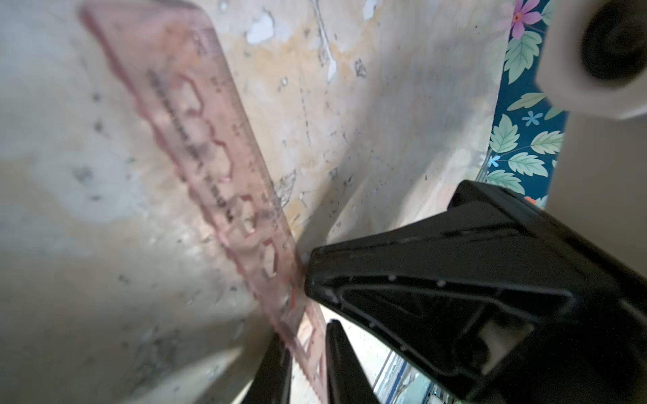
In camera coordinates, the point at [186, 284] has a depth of 6.2cm.
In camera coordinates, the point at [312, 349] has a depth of 11.3cm.
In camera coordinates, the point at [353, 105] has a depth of 10.1cm.
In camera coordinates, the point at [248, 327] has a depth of 8.1cm.
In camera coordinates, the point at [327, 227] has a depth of 10.4cm.
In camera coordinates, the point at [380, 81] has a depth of 11.3cm.
